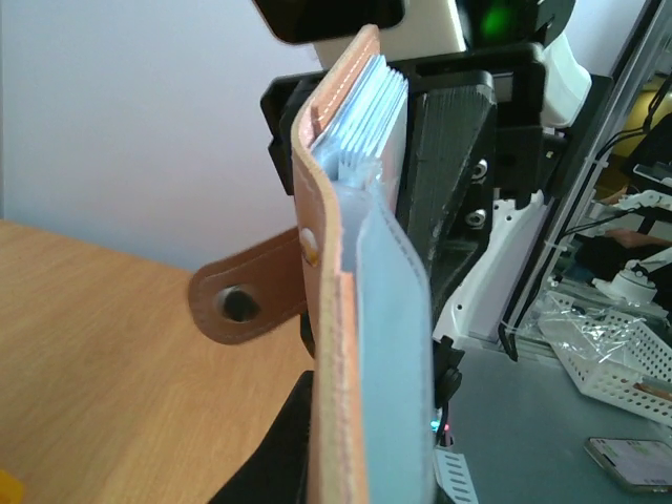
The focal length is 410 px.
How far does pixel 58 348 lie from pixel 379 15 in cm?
54.3

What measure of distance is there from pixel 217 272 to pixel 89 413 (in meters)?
0.413

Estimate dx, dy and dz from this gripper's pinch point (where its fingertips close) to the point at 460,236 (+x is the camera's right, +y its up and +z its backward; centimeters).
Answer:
(4.2, 3.8, -4.2)

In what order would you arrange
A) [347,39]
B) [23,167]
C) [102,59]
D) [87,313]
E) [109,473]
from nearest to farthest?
[347,39] → [109,473] → [87,313] → [102,59] → [23,167]

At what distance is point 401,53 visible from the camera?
0.137 meters

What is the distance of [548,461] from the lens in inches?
21.16

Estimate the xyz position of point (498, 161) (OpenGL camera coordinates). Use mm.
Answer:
(64, 34, -158)

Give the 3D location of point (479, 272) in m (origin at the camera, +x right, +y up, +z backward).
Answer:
(0.157, -0.025, -0.440)

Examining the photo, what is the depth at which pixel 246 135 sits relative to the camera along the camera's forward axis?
707mm

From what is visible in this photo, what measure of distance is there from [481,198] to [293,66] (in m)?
0.612

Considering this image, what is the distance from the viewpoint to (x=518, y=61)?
13.1cm

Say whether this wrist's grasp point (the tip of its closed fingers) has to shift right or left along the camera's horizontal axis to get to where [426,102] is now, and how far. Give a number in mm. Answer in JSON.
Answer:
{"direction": "right", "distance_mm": 27}

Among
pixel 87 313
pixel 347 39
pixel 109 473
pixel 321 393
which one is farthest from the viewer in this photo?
pixel 87 313

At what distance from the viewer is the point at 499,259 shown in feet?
1.517

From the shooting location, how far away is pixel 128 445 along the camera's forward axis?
40.2 cm

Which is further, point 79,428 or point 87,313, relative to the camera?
point 87,313

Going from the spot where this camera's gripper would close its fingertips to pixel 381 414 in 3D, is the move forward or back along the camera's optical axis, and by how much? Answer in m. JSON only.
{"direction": "back", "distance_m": 0.040}

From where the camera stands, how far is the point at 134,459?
0.391 meters

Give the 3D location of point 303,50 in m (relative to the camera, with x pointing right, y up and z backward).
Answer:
(-0.046, 0.318, -0.657)

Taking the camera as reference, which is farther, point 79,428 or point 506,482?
point 506,482

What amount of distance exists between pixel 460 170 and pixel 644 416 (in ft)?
2.667

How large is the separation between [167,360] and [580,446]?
585mm

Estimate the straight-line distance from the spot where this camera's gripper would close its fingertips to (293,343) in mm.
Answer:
554

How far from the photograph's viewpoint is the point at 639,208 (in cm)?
68.5

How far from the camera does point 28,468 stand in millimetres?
357

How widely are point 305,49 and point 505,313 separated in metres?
0.599

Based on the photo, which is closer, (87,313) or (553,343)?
(87,313)
